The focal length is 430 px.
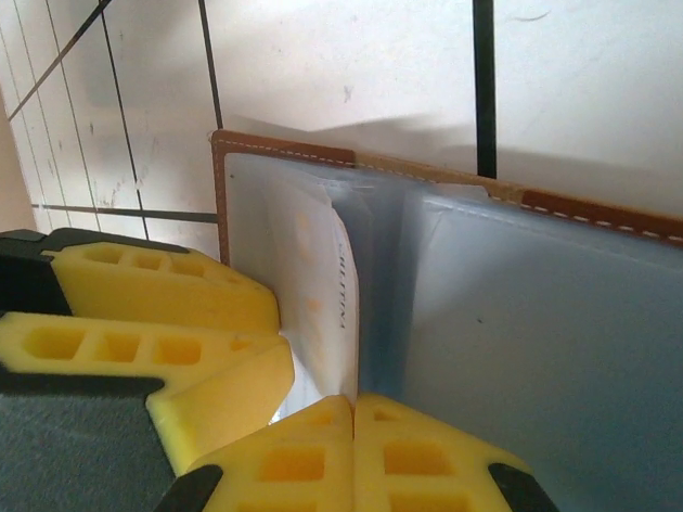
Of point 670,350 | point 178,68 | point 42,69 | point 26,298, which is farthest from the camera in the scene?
point 42,69

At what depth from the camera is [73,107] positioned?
0.937ft

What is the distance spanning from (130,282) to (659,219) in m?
0.12

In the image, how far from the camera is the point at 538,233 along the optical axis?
6.0 centimetres

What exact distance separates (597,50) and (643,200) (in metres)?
0.02

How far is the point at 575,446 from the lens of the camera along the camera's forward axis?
2.45 inches

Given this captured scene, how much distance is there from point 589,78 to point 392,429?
0.210 feet

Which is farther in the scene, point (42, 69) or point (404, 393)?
point (42, 69)

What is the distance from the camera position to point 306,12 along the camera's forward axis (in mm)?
105

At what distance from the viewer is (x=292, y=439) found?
71 millimetres

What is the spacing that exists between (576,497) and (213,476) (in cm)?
5.4

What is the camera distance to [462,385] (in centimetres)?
7.5

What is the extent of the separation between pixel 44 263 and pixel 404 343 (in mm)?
96

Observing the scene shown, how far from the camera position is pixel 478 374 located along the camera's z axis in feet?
0.24

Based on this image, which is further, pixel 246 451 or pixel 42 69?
pixel 42 69

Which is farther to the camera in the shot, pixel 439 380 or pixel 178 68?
pixel 178 68

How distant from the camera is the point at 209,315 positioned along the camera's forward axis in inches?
4.92

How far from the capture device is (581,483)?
2.46 inches

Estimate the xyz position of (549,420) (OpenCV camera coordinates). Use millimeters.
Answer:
(32, 25, 65)

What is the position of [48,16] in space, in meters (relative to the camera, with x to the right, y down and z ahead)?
(-0.189, -0.154, 0.277)

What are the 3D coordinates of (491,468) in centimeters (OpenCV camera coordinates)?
(2.2, 3.0, 6.1)

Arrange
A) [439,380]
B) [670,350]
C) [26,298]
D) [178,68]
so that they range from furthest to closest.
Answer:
[178,68]
[26,298]
[439,380]
[670,350]

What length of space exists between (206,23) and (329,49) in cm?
6.2
